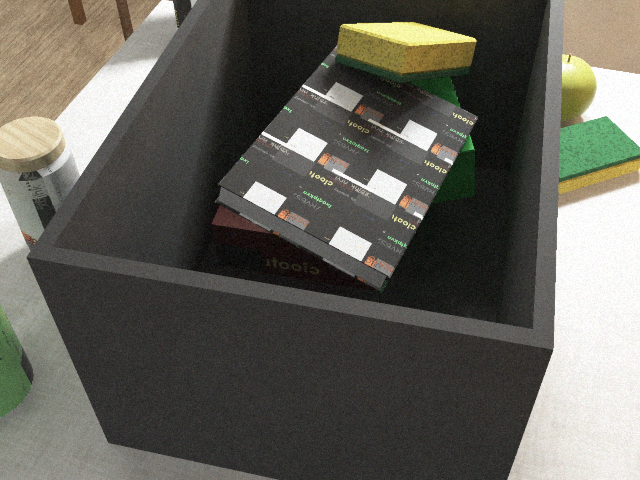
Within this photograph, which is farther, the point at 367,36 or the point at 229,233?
the point at 229,233

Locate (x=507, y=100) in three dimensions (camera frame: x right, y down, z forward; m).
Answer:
(0.184, -0.137, 0.752)

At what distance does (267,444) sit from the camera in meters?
0.55

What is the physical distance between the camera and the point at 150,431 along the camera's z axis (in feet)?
1.88

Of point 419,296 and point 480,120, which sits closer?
point 419,296

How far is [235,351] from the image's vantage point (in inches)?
18.38

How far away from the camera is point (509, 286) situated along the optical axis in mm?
591

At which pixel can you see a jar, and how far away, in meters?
(35, 172), 0.642 meters

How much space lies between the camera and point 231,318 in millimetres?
443

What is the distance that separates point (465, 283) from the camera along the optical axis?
0.71 m

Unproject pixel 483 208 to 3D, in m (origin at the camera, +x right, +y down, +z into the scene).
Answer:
(0.166, -0.032, 0.776)

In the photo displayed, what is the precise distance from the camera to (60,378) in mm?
648

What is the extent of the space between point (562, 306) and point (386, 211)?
24.4 cm

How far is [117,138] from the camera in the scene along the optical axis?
0.52 meters

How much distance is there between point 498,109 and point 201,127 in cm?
29.8

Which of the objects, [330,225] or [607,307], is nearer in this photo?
[330,225]

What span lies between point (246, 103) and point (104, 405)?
36.0cm

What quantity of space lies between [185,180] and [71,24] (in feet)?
7.86
